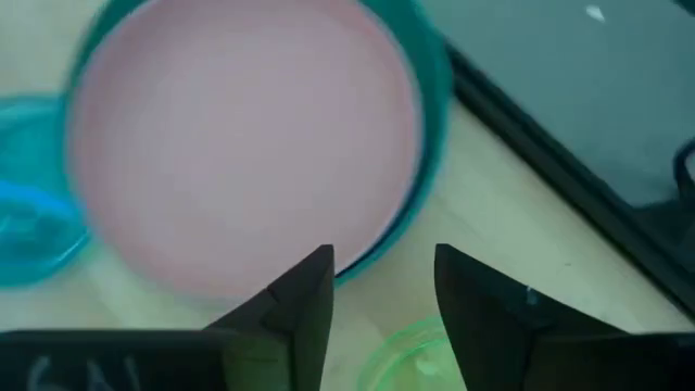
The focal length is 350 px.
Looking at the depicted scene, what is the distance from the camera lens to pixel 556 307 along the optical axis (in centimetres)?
6.7

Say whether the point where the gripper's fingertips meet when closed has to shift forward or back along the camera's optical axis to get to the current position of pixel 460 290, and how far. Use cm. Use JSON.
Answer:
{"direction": "back", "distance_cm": 2.3}

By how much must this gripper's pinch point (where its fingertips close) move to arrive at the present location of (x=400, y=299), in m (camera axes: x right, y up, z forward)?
(0.024, -0.051, 0.135)

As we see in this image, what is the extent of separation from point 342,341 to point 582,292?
6.49 inches

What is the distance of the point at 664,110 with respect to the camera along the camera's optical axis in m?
0.246

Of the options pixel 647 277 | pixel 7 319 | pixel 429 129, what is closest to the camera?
pixel 429 129

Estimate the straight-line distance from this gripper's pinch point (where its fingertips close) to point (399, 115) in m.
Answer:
0.112

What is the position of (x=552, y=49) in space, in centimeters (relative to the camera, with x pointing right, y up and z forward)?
(15.0, 11.1, 26.1)

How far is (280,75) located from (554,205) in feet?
0.672

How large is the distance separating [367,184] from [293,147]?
2.11 inches

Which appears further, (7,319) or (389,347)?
(7,319)

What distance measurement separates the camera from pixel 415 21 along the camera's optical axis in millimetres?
210

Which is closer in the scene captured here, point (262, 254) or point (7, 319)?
point (262, 254)

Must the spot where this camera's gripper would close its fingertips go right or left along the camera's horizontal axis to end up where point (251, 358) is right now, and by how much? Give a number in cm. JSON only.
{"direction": "left", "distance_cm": 2.2}

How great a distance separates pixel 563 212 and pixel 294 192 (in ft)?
0.603

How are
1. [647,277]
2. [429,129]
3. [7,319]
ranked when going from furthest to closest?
[7,319] → [647,277] → [429,129]

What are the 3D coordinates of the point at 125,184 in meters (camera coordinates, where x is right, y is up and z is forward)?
(-0.133, 0.008, 0.208)

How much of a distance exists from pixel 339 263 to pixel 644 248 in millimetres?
200

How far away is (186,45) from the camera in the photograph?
22.0 cm

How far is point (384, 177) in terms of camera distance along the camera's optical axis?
19.9cm

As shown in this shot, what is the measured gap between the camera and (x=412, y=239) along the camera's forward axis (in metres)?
0.250

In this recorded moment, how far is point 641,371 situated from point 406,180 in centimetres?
15.5

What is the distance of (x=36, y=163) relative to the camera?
285mm

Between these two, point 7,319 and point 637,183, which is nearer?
point 637,183

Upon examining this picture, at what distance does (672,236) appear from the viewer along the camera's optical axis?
0.736 ft

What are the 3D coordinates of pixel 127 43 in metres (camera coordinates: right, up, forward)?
(-0.133, 0.092, 0.210)

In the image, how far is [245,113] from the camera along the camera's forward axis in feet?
0.735
